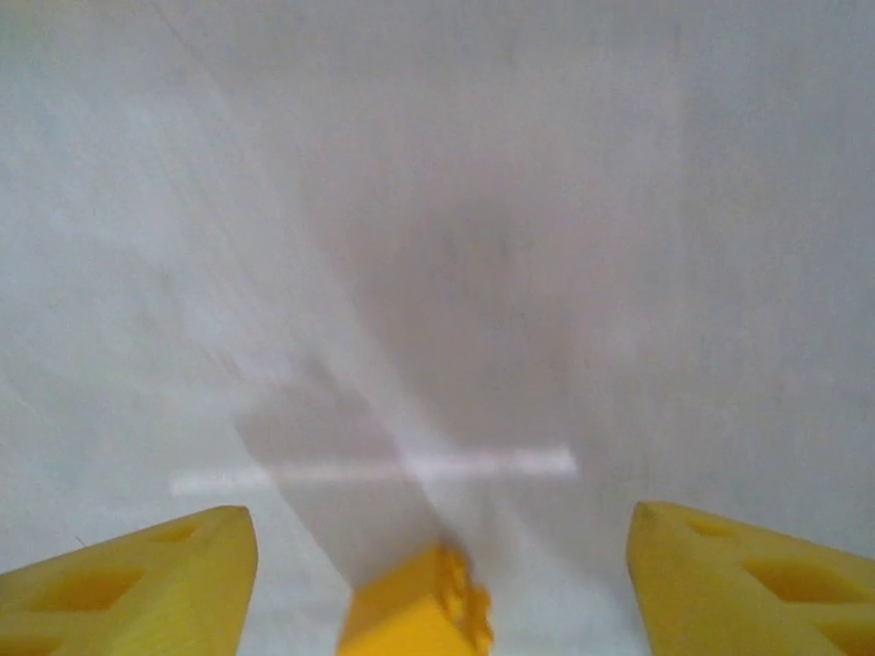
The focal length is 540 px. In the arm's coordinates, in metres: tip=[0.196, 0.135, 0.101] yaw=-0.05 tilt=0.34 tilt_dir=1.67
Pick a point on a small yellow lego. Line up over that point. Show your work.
Small yellow lego: at (417, 607)
Spot straight below the gripper: (452, 401)
Offset right in the image ≈ -0.011 m
Offset up in the image ≈ -0.058 m
Image right, in the arm's axes = (cos(yaw), sin(yaw)) = (cos(-0.05), sin(-0.05)) = (0.999, -0.050)
Image up, in the arm's axes = (-sin(yaw), cos(yaw)) = (0.050, 0.999)
Move = offset right * image right + offset up * image up = -0.011 * (0.999, -0.050) + (-0.058) * (0.050, 0.999) = (-0.014, -0.057) m
New position = tip + move = (0.196, 0.135) + (-0.014, -0.057) = (0.182, 0.078) m
Distance to move = sqrt((-0.014)^2 + (-0.057)^2) = 0.059 m
Lined up already (within 0.02 m)? 0.059 >= 0.02, so no
